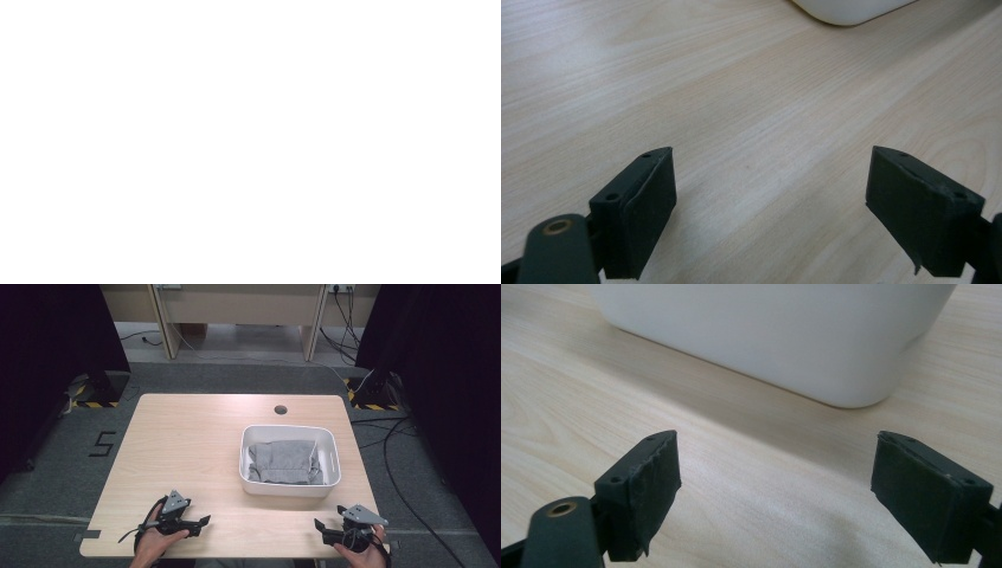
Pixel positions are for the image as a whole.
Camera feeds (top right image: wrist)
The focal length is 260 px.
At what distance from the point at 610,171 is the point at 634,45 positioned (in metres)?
0.085

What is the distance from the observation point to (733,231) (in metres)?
0.104

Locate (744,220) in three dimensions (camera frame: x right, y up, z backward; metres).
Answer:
(-0.003, -0.033, -0.107)

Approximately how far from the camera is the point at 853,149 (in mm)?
133

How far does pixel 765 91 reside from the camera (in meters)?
0.148

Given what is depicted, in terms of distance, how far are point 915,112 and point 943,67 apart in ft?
0.193

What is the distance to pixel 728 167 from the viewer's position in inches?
4.70

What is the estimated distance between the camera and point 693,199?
109mm

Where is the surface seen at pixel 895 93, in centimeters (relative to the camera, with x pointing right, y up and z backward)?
(9.1, 3.0, -15.9)

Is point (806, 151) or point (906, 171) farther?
point (806, 151)

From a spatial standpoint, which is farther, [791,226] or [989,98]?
[989,98]

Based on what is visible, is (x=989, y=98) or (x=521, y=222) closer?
(x=521, y=222)

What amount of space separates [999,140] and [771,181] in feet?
0.464

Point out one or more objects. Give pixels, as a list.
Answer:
- bin (848,10)

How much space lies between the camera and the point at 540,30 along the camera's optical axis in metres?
0.155

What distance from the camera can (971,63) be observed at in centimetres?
18.7

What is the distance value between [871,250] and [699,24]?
16.8cm

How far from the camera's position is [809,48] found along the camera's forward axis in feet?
0.570
